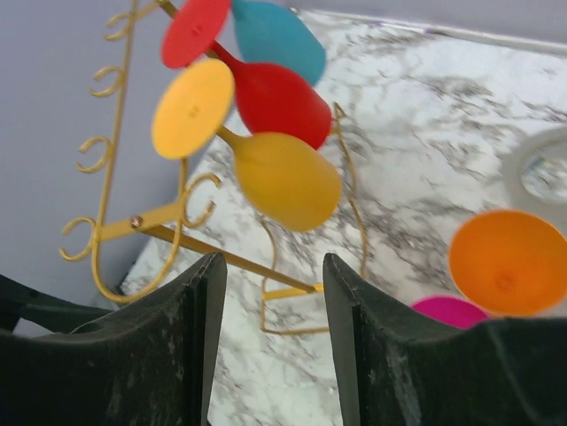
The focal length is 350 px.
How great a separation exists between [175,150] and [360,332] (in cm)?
18.7

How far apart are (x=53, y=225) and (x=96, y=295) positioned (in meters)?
0.209

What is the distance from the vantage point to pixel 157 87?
2.127 feet

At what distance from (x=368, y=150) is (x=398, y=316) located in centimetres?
49.3

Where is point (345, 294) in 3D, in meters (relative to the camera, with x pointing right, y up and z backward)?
(0.016, -0.021, -0.095)

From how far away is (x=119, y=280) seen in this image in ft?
2.605

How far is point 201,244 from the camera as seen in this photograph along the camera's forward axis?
0.285 m

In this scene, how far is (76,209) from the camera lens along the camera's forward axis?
0.653 m

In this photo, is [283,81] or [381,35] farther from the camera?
[381,35]

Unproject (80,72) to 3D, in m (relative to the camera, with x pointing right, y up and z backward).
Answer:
(-0.333, 0.231, -0.555)

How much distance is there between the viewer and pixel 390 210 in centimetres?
49.6

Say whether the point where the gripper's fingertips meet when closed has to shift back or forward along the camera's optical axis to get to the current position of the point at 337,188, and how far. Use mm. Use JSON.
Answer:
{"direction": "forward", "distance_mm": 187}

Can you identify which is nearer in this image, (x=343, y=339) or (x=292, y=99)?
(x=343, y=339)

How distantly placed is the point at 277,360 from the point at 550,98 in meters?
0.509

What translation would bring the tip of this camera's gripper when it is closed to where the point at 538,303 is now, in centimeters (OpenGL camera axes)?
(19.2, -4.6, -10.5)

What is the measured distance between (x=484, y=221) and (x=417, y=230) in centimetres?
18.4

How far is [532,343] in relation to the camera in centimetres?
3.1

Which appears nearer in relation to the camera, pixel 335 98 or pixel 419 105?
pixel 419 105

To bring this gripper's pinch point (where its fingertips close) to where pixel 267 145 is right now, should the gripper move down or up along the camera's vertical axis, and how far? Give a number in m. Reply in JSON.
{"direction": "up", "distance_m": 0.076}

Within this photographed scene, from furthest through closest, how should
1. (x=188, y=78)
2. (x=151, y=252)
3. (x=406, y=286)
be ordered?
(x=151, y=252)
(x=406, y=286)
(x=188, y=78)

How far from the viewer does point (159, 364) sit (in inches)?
2.89

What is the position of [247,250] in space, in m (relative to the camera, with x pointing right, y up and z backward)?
(-0.067, -0.061, -0.604)

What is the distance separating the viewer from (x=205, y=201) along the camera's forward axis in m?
0.696

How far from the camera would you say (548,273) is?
0.262 meters

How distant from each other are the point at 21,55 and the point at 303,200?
0.492 m

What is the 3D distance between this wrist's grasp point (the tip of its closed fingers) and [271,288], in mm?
418

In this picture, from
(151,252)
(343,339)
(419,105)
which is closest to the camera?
(343,339)
